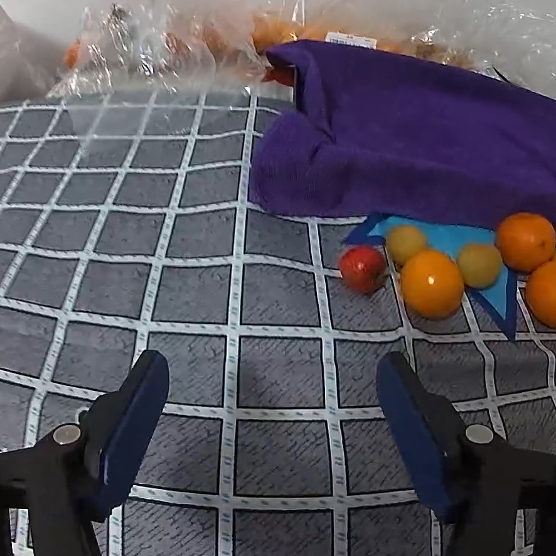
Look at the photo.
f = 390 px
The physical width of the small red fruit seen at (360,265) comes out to 22 mm.
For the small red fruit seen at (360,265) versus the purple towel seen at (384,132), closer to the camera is the small red fruit.
